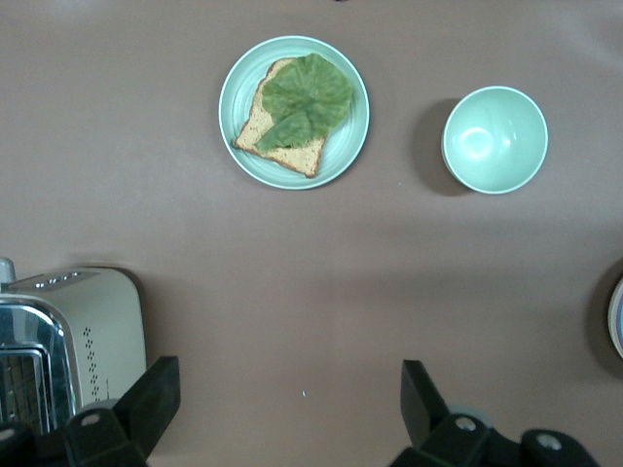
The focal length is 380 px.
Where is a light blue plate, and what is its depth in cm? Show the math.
Position in the image: (343, 146)
Edge pixels: (294, 36), (294, 189)
Apparent size = 189 - 36 = 153 px
Real size ≈ 20.0 cm
Depth = focal length × real size / apparent size = 380 × 20.0 / 153 = 49.7 cm
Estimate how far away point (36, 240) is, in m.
0.529
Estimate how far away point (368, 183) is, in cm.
53.2
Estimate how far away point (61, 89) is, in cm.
51.0
